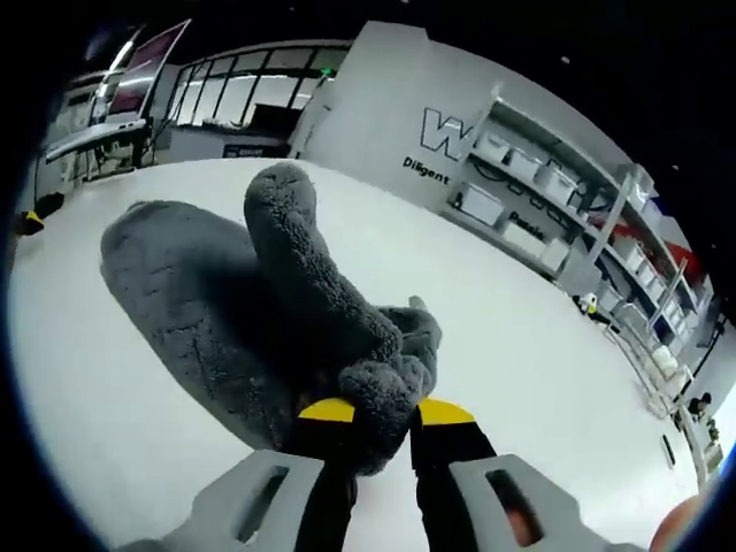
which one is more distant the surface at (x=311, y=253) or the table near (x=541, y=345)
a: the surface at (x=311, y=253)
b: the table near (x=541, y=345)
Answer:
b: the table near (x=541, y=345)
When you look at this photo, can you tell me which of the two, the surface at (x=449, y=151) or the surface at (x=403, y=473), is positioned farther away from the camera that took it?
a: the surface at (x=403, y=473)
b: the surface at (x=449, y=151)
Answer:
b: the surface at (x=449, y=151)
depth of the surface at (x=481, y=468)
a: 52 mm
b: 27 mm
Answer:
a: 52 mm
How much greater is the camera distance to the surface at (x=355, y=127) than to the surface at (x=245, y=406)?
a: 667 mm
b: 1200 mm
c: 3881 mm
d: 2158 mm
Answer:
d: 2158 mm
